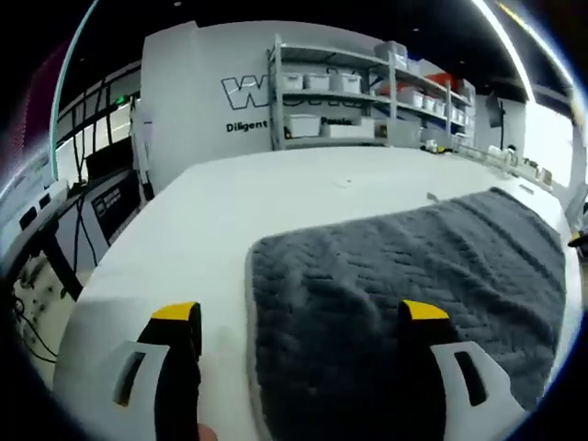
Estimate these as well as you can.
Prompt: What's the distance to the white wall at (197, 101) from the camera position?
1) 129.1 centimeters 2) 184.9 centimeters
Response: 2) 184.9 centimeters

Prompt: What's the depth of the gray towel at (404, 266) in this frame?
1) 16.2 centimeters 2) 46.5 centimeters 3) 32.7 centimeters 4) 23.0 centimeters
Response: 1) 16.2 centimeters

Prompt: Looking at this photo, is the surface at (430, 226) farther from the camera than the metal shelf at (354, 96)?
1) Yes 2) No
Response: 2) No

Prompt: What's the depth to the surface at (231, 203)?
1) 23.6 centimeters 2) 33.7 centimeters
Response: 2) 33.7 centimeters

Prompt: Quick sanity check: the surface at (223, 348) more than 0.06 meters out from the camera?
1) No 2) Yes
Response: 2) Yes

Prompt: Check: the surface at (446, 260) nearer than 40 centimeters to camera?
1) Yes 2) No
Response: 1) Yes

